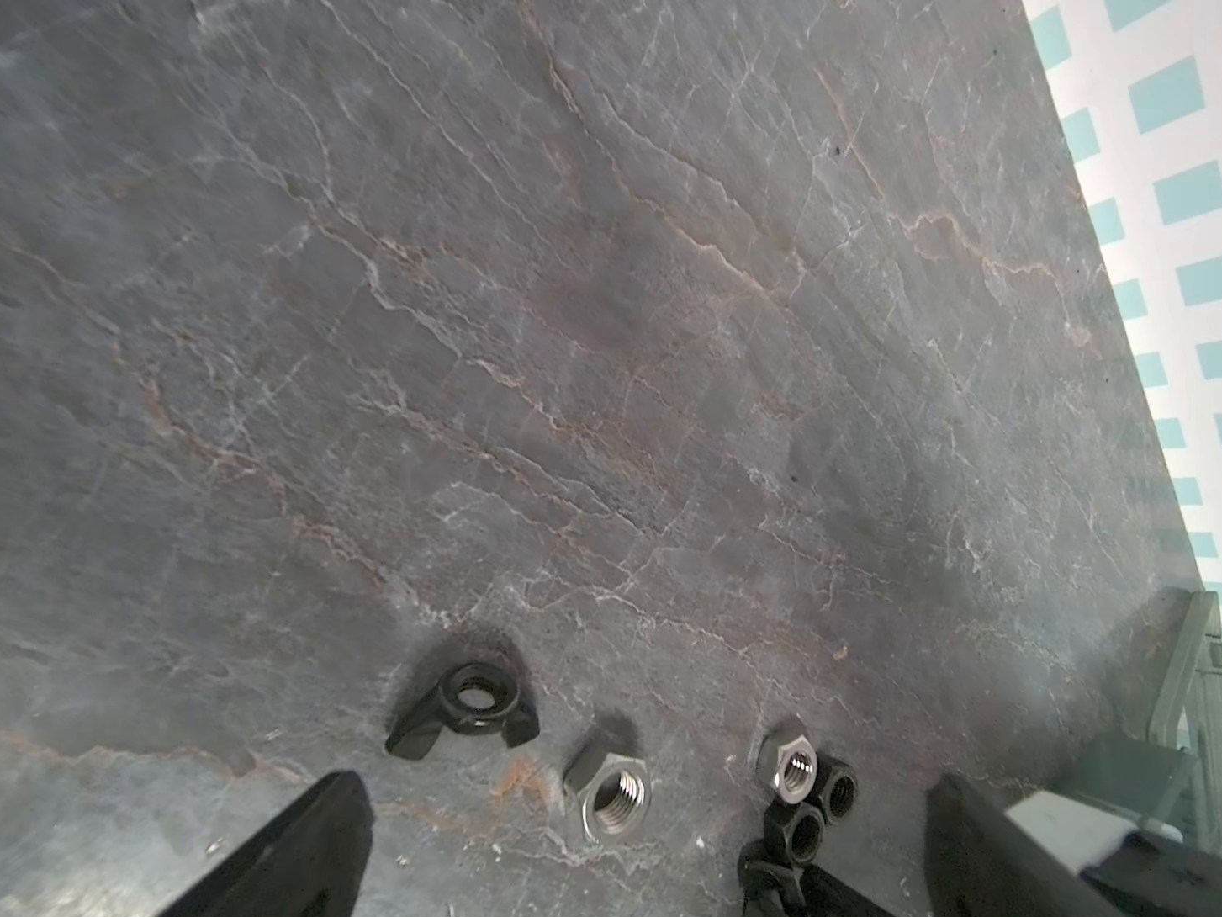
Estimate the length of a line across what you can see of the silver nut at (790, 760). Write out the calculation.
Real span ≈ 2.6 cm
Opposite edges: (766, 736), (813, 783)
Apparent span = sqrt((813 - 766)^2 + (783 - 736)^2) = 66 px
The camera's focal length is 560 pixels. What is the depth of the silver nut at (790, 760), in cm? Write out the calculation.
Depth = focal length * real span / apparent span = 560 * 2.6 / 66 = 22.1 cm
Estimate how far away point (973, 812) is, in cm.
8.3
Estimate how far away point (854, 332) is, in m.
0.24
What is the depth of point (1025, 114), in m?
0.32
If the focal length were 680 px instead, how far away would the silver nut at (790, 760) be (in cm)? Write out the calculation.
Depth = focal length * real span / apparent span = 680 * 2.6 / 66 = 26.8 cm
